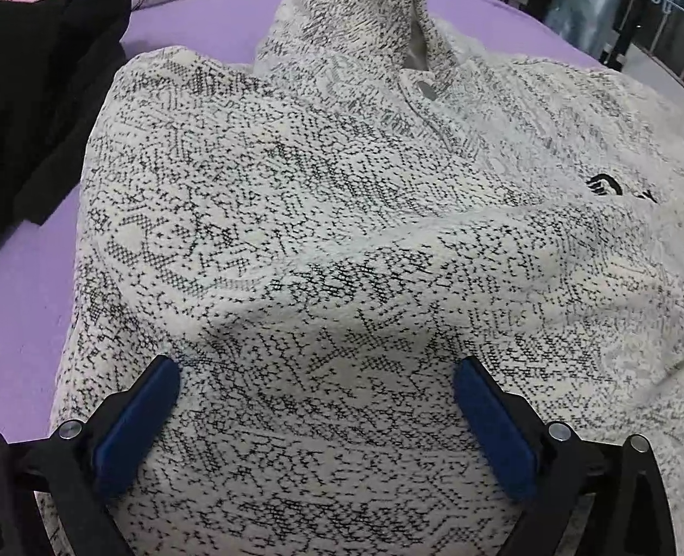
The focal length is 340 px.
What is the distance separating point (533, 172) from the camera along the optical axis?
6.82 inches

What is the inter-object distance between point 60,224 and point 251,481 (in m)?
0.163

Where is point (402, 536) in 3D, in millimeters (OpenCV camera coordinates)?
(19, 73, 74)

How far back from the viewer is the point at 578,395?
10.0 centimetres

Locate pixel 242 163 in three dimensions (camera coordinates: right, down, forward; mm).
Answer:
(-40, -47, 127)

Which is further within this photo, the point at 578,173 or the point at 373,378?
the point at 578,173

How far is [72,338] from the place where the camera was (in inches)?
3.54

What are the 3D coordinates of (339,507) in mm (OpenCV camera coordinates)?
(1, 65, 79)

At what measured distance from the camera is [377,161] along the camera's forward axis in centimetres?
14.4

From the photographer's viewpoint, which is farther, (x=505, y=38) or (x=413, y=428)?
(x=505, y=38)

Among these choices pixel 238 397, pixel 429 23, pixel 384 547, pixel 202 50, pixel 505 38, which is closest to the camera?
pixel 384 547

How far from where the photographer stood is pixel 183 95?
12.7 centimetres

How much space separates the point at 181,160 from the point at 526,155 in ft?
0.635

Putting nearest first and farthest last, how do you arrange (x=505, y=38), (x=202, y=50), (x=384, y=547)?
(x=384, y=547) → (x=202, y=50) → (x=505, y=38)

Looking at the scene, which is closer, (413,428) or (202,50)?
(413,428)

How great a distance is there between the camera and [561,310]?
11.7 centimetres

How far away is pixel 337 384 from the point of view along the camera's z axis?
0.105 metres

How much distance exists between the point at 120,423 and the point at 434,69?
0.832 feet

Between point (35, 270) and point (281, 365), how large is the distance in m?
0.140

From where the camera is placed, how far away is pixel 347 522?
2.99 inches

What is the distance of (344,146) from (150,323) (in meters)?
0.110

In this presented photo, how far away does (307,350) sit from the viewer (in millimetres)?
105

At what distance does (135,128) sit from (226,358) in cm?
10.7
